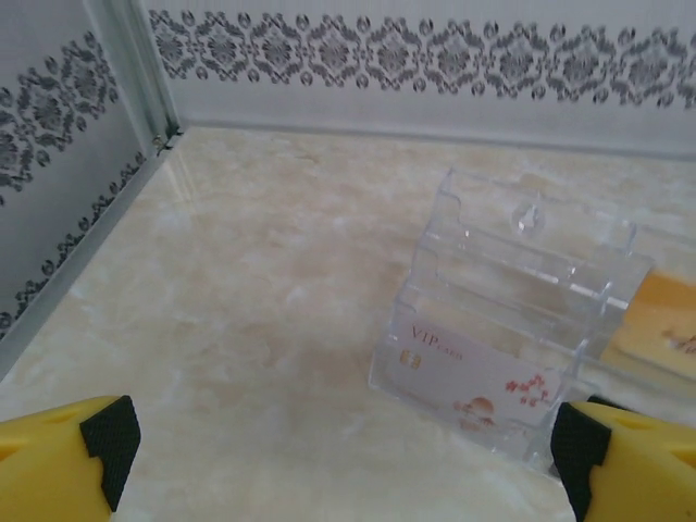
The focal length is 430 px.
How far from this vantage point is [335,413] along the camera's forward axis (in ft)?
0.836

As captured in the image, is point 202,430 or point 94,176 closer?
point 202,430

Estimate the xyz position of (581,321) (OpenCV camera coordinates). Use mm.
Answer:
(167, 39, 295)

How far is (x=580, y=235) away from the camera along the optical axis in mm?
350

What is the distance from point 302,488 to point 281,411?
4.6 centimetres

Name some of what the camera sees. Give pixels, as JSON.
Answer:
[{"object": "clear stand", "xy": [522, 262]}]

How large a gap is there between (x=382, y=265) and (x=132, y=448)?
25.6 cm

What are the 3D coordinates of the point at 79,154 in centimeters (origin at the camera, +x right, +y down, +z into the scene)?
(-25.2, -10.6, 41.0)

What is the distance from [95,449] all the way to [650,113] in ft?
1.728

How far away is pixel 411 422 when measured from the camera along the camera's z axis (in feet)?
0.821

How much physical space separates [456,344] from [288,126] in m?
0.343

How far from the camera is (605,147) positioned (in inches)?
17.68

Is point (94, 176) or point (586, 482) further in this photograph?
point (94, 176)

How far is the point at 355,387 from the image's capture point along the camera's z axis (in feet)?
0.873

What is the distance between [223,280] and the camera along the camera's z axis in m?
0.327

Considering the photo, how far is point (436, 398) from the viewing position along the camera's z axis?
24.9 cm

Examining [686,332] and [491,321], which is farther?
[491,321]

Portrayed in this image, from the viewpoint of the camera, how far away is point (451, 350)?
0.236m
